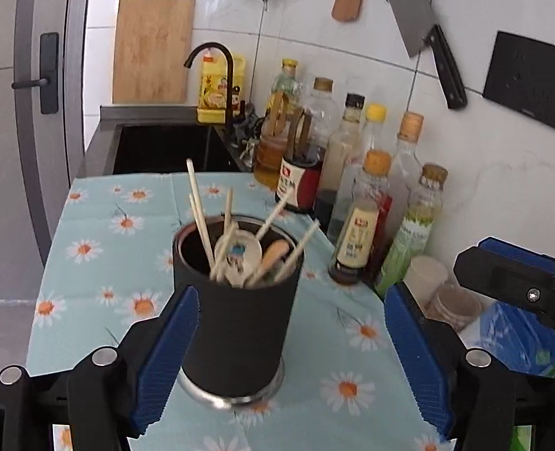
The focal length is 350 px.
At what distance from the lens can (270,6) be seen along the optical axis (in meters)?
0.968

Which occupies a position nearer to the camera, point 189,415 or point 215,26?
point 189,415

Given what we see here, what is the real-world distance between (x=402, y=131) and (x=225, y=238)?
0.946 ft

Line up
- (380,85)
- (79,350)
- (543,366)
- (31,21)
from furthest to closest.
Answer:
(31,21), (380,85), (79,350), (543,366)

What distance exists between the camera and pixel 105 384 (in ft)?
0.226

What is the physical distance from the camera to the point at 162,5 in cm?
89.7

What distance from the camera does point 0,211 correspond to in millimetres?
1071

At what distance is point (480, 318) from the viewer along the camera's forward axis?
330mm

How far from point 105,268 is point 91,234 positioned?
3.68 inches

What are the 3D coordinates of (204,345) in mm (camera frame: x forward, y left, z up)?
(276, 62, -101)

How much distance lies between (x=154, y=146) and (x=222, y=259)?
89.9 centimetres

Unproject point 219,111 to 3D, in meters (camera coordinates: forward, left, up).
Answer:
(1.100, 0.194, 0.373)

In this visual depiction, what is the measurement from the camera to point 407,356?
0.095 m

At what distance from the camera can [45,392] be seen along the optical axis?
0.224 ft

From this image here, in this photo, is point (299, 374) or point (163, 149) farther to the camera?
point (163, 149)

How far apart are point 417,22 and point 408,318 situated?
484 mm

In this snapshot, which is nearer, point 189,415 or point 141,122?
point 189,415

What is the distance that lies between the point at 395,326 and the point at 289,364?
0.296m

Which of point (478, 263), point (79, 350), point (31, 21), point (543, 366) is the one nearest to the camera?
point (478, 263)

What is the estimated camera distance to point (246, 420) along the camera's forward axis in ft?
1.000

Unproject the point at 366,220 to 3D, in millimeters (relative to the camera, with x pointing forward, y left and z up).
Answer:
(456, -118, 6)

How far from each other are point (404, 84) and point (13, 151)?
1270mm

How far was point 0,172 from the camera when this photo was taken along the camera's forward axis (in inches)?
39.35
